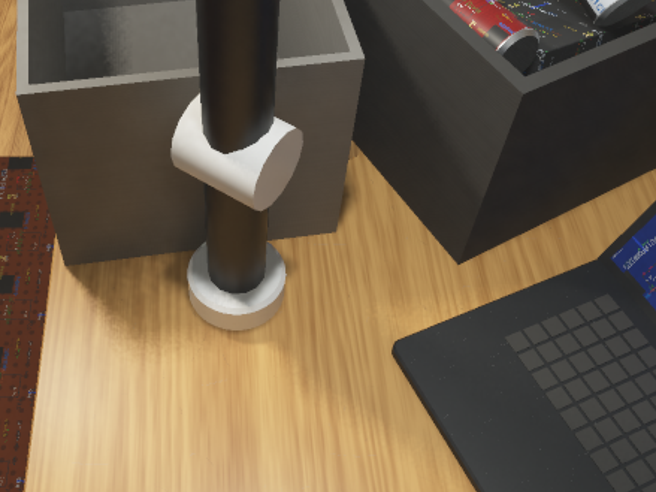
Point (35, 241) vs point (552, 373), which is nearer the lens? point (552, 373)
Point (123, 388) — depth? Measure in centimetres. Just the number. 68.6
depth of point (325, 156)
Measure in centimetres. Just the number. 70.6
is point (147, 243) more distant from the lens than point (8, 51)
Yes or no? no
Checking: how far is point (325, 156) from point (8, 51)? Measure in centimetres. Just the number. 44.4
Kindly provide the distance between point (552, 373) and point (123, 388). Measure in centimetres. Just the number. 36.0
